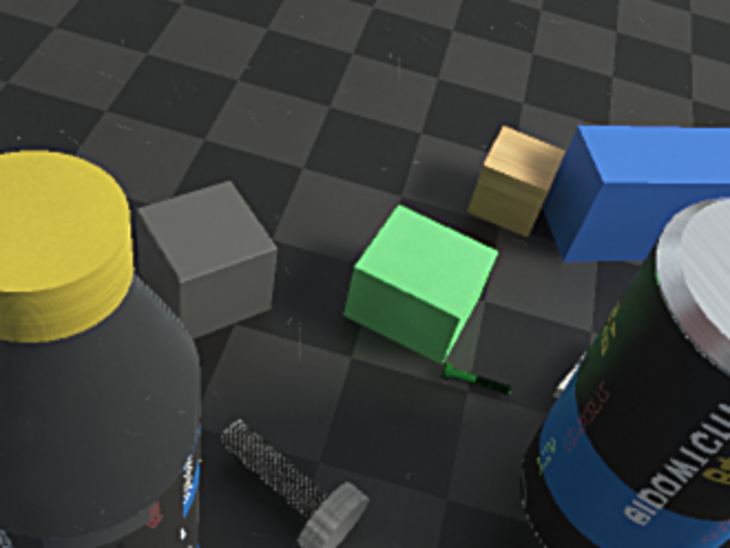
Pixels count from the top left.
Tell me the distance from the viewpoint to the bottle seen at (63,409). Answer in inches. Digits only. 5.9
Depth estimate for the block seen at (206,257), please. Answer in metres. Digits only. 0.292
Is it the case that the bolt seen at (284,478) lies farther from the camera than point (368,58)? no
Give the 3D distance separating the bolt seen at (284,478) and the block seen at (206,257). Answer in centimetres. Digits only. 7.8
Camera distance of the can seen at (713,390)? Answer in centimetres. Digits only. 19.4
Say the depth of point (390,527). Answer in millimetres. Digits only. 279
